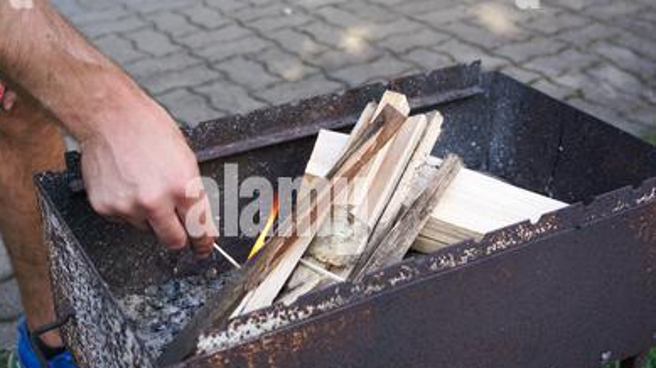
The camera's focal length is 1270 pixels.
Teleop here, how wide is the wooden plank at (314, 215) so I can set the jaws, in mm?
36
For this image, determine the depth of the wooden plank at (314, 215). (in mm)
1544
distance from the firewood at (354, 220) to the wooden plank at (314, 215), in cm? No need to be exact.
5
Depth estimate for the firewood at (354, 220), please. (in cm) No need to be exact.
156
